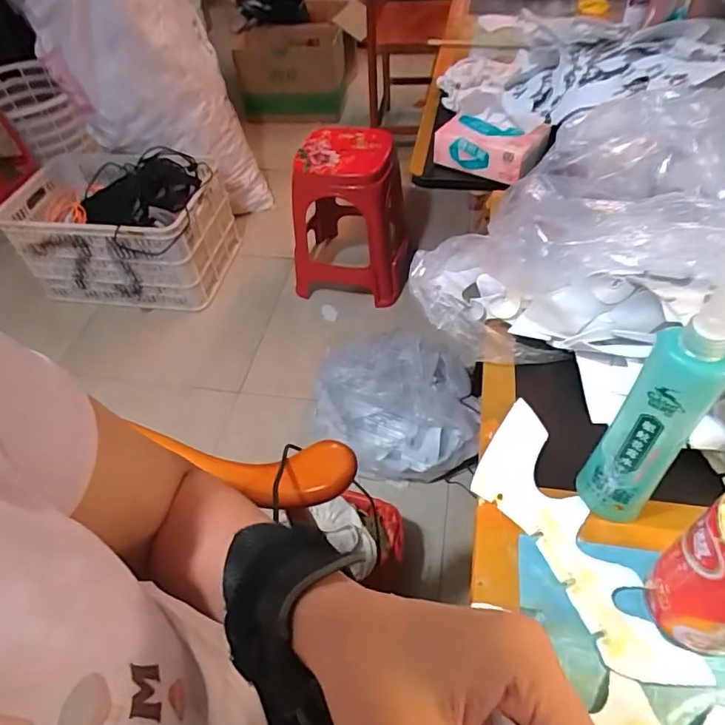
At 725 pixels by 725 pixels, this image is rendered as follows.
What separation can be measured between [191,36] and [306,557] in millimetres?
1588

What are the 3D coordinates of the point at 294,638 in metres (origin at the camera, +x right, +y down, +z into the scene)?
(-0.028, 0.113, 0.211)

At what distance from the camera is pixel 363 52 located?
2.490 metres

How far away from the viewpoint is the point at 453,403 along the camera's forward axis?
1.242 meters

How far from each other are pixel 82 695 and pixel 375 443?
1.040 m

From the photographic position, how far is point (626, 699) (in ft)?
1.060

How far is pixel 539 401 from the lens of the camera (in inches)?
19.63

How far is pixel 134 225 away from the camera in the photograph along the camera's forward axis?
52.59 inches

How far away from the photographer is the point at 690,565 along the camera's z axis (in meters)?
0.299

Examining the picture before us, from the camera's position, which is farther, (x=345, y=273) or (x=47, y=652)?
(x=345, y=273)

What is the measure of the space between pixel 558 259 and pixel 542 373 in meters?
0.113

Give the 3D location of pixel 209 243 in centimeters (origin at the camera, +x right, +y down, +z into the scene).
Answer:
(-46.1, -36.1, 155.7)

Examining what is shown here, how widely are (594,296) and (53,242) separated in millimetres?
1350

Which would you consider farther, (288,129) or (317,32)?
(288,129)

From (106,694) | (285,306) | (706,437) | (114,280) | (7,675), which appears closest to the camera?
(7,675)

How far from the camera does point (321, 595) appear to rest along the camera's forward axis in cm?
21.8

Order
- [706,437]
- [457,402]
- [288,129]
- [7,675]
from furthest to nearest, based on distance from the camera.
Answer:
1. [288,129]
2. [457,402]
3. [706,437]
4. [7,675]

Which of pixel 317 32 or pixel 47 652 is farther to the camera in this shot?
pixel 317 32

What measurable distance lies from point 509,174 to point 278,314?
108.3 cm

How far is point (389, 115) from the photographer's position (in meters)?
2.240

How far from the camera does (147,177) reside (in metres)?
1.409

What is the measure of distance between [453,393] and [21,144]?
1.610m

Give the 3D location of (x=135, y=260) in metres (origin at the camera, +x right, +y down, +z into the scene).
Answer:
(-0.615, -0.276, 1.397)
